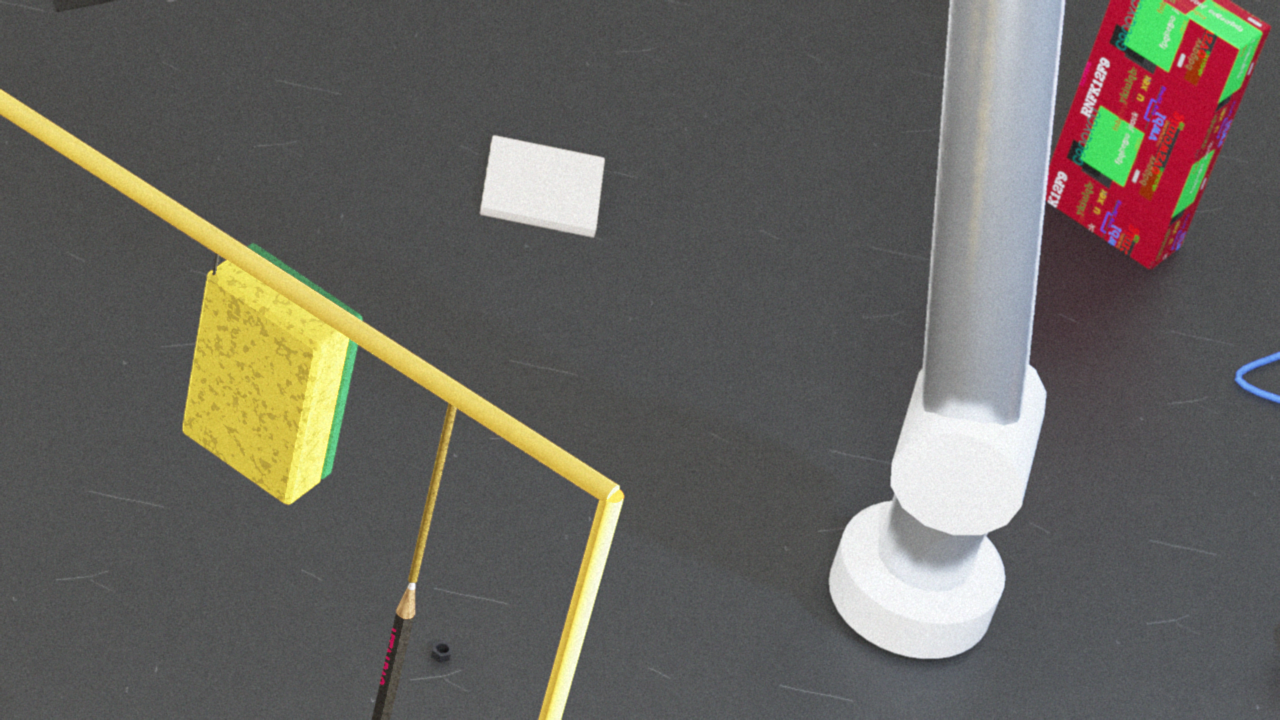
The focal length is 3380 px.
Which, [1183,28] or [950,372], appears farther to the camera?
[1183,28]

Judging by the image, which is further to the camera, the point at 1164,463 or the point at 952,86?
the point at 1164,463

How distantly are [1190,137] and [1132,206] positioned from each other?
69 millimetres

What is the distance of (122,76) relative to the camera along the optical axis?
1991mm

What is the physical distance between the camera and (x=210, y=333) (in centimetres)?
127.0

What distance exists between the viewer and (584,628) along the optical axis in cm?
123.2

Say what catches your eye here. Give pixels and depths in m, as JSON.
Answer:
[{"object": "nut", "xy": [443, 647], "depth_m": 1.708}, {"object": "sponge", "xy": [268, 381], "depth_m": 1.263}]

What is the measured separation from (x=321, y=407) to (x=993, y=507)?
1.726 ft

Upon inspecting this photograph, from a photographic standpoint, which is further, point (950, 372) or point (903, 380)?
point (903, 380)

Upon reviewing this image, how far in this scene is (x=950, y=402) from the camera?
1679mm

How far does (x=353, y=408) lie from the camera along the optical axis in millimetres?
1825

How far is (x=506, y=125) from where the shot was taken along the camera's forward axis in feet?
6.661

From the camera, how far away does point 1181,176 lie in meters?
2.007

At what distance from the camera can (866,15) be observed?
218.9 cm

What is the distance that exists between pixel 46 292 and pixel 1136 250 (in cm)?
66.0

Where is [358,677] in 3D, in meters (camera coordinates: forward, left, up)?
(1.685, 0.140, -0.158)

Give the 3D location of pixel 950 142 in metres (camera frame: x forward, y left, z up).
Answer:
(1.590, -0.146, 0.102)

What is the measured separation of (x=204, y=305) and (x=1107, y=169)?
0.900 meters
